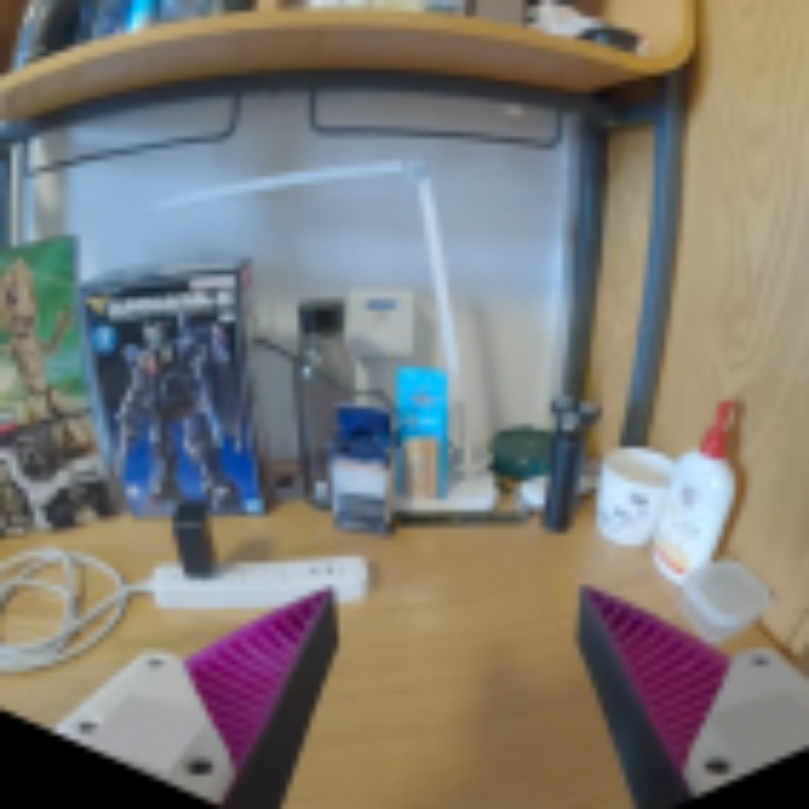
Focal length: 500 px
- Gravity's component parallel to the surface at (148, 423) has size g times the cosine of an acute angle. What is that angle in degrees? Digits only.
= 2
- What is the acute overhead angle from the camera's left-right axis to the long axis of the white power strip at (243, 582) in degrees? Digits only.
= 9
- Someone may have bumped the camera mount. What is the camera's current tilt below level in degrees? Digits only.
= 23
